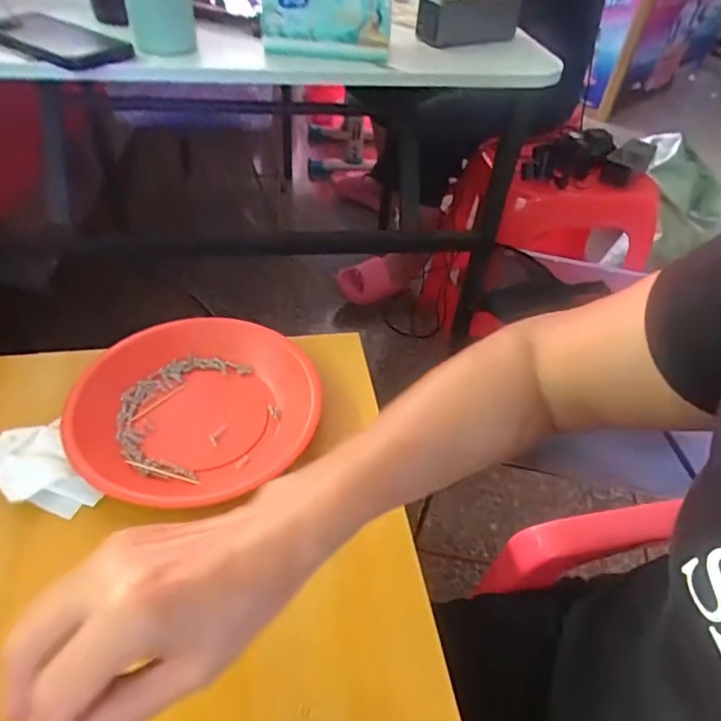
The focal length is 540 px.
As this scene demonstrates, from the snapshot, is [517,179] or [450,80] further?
[517,179]

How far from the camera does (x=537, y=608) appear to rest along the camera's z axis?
0.467m

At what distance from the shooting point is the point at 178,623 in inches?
8.76

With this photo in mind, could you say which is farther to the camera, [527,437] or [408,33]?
[408,33]

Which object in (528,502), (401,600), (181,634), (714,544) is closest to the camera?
(714,544)

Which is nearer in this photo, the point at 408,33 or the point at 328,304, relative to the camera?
the point at 408,33

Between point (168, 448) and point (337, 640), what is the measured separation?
0.195 meters

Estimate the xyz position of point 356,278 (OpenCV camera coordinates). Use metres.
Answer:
(-0.009, -0.207, 1.375)

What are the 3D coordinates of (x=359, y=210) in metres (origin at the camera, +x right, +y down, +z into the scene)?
(-0.005, -0.527, 1.916)

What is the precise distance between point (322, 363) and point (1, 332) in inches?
44.09

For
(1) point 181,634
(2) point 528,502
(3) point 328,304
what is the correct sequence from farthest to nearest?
(3) point 328,304 > (2) point 528,502 > (1) point 181,634

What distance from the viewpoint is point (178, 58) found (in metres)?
0.622

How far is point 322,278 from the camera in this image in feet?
4.902

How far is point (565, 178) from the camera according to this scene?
941 mm

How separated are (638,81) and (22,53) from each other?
2350 mm

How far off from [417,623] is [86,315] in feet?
4.156

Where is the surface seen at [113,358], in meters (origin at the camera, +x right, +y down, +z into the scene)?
(-0.212, -0.001, 0.463)

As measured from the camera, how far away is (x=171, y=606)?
0.728 ft

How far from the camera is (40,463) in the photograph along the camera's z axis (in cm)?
39.2

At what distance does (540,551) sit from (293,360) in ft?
0.878

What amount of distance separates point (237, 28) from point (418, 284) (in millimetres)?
706

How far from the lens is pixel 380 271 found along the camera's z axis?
53.37 inches

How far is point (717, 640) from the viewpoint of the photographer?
195mm
